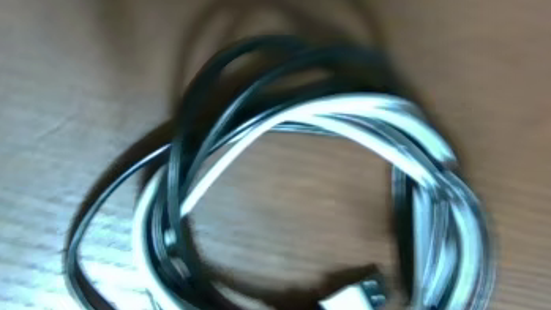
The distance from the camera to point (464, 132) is 199 millimeters.
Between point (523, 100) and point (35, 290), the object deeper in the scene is point (523, 100).
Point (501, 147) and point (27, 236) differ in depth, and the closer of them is point (27, 236).
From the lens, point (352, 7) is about 175 millimeters away.
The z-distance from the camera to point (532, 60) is 199 millimeters.
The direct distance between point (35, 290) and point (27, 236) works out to 20 millimeters.
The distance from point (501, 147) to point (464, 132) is 18 millimeters.
